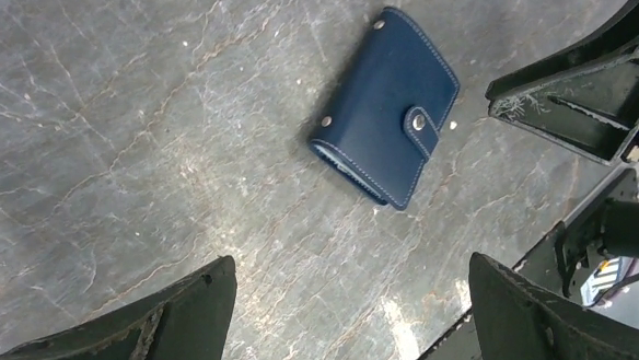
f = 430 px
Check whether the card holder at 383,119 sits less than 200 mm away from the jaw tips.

yes

